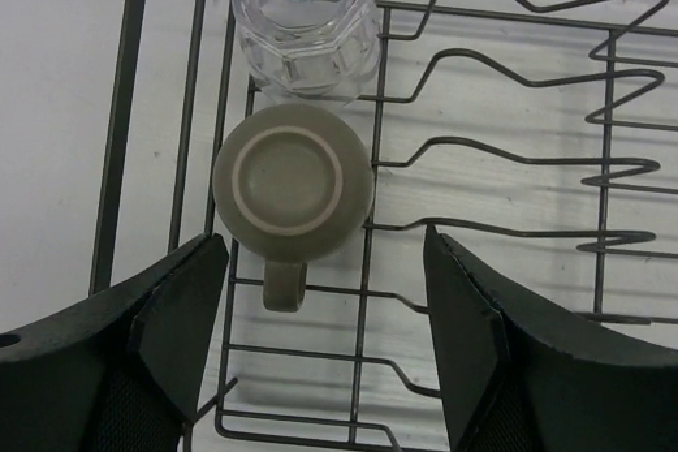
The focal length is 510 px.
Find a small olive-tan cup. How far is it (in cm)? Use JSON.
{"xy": [293, 176], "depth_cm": 18.4}
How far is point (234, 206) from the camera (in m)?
0.19
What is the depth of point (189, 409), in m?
0.12
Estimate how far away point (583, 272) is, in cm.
25.6
